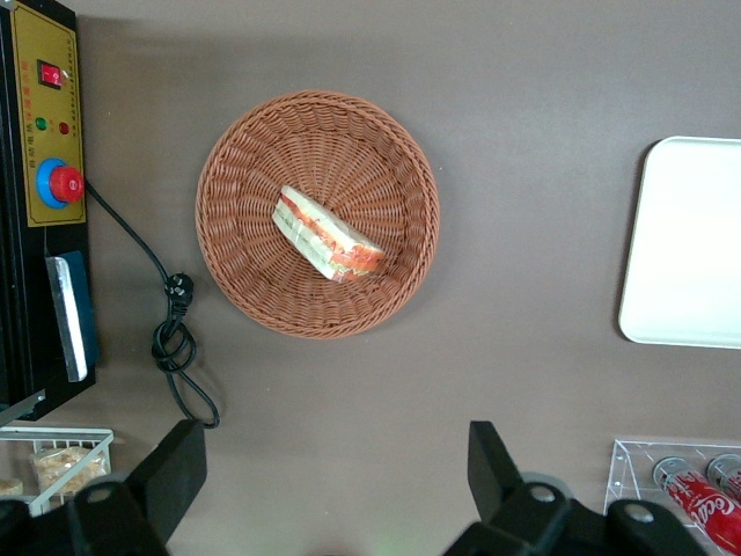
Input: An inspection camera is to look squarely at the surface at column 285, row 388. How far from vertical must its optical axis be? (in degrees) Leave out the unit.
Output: 0
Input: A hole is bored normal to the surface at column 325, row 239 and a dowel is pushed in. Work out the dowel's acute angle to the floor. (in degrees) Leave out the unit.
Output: 50
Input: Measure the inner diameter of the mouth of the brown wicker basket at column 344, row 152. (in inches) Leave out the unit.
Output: 10.9
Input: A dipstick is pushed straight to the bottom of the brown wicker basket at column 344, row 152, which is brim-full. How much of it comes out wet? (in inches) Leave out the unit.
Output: 1.7
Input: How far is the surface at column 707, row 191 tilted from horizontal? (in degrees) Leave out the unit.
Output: 1
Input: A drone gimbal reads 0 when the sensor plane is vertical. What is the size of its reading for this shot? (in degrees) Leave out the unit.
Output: 79
